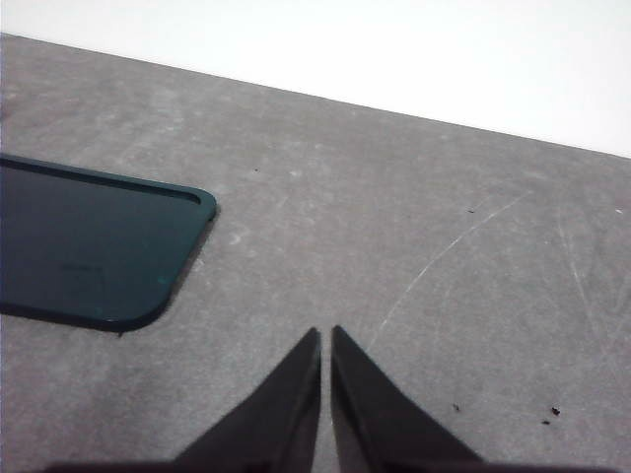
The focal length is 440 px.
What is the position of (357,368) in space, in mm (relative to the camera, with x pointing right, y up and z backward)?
(7, -29, -96)

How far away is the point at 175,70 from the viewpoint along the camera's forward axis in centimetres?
67.1

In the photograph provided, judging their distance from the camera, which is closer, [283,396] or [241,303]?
[283,396]

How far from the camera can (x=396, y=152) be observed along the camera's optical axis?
1.845 ft

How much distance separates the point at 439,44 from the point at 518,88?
13.5 cm

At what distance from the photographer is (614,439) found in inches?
9.99

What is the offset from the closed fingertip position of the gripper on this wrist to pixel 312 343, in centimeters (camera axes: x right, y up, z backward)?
(-0.4, 0.3, 1.4)

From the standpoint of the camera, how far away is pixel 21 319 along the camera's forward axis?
25.0 centimetres

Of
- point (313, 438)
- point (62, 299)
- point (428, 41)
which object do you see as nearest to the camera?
point (313, 438)

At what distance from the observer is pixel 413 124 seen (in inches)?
26.17

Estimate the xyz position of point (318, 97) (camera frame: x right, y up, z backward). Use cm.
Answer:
(-0.7, 21.3, -68.5)

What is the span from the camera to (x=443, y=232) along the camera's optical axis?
0.416m

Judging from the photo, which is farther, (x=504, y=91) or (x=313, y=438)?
(x=504, y=91)

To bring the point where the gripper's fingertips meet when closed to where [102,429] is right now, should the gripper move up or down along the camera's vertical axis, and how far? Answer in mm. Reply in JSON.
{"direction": "down", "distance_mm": 61}

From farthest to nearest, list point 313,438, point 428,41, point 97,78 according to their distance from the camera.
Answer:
point 428,41, point 97,78, point 313,438

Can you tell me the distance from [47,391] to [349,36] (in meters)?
0.576

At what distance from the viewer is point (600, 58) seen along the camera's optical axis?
2.048 ft

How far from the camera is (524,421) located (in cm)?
25.4

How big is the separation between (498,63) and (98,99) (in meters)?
0.535

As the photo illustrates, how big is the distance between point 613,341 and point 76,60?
2.352 feet

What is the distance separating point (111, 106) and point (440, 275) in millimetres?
419

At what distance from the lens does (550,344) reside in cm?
31.3

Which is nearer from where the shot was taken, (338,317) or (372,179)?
(338,317)

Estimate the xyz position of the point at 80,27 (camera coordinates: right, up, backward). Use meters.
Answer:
(-0.357, 0.306, -0.654)

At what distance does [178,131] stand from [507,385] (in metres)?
0.408

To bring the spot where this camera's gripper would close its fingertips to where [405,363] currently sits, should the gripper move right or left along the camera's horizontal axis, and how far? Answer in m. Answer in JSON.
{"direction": "right", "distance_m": 0.050}

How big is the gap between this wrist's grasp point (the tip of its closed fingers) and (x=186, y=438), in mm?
129
